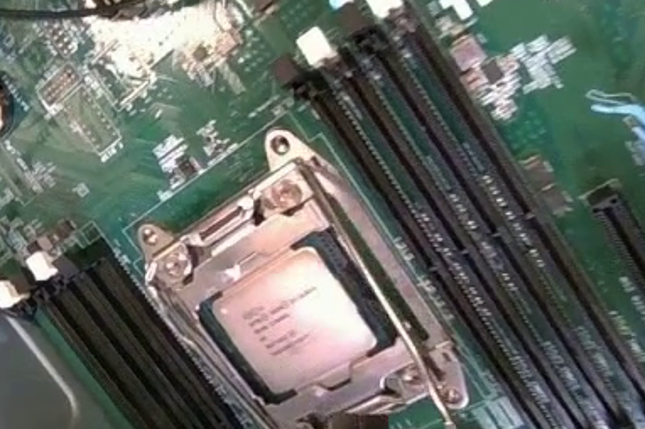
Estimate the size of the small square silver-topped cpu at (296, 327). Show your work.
Real size: about 4.0 cm
Edge pixels: (258, 272), (330, 375)
Apparent size = sqrt((330 - 258)^2 + (375 - 272)^2) = 126 px
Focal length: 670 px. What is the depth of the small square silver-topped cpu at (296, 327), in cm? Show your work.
Depth = focal length * real size / apparent size = 670 * 4.0 / 126 = 21.3 cm
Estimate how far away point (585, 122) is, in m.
0.173
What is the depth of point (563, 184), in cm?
18.0
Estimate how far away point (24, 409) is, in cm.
22.8
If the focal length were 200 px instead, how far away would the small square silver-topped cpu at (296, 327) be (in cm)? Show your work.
Depth = focal length * real size / apparent size = 200 * 4.0 / 126 = 6.3 cm
